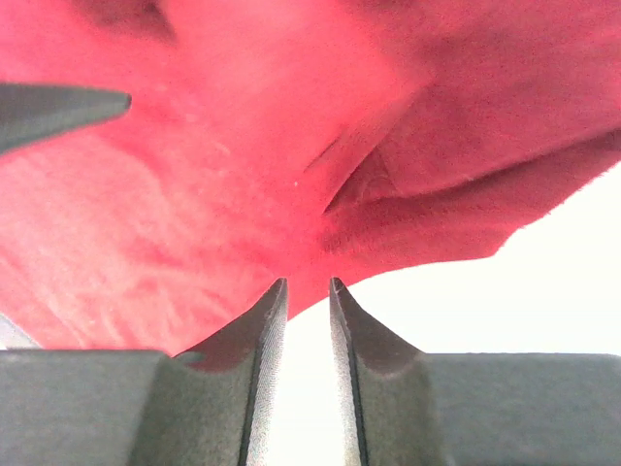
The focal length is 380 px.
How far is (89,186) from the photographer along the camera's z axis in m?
0.220

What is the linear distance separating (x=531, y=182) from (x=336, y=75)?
3.01 inches

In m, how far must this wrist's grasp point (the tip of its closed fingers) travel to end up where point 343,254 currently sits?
0.032

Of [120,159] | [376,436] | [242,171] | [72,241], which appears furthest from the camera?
[72,241]

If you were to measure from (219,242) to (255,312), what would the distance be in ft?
0.338

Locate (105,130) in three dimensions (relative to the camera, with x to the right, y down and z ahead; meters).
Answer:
(-0.105, -0.055, 0.194)

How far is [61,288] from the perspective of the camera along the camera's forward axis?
0.946ft

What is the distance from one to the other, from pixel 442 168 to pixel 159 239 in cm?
16.2

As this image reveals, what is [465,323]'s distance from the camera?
17.1 cm

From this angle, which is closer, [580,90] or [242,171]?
[580,90]

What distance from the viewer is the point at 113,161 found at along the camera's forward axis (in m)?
0.203

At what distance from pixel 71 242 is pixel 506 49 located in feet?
0.882

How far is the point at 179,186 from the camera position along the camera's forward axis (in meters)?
0.194

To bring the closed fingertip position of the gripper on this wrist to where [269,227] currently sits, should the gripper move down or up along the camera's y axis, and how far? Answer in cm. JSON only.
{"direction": "up", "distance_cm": 2.4}

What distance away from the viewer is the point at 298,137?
15.6cm

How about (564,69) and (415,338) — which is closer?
(564,69)

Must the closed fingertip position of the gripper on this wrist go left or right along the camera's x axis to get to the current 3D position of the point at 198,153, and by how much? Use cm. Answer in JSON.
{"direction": "left", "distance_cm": 5.2}

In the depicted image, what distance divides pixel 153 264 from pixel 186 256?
0.030 meters

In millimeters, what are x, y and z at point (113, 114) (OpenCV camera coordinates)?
(-64, -40, 122)

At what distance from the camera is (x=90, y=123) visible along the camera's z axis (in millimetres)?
118

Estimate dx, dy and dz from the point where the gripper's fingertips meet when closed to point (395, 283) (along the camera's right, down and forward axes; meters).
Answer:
(0.040, 0.002, 0.026)

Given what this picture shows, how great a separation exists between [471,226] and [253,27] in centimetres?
11.1

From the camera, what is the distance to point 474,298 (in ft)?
0.535

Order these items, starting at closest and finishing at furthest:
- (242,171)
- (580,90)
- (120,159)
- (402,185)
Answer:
(580,90)
(402,185)
(242,171)
(120,159)

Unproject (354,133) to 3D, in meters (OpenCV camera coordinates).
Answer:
(0.016, -0.039, 0.143)

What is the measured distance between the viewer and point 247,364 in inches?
2.82

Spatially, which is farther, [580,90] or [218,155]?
[218,155]
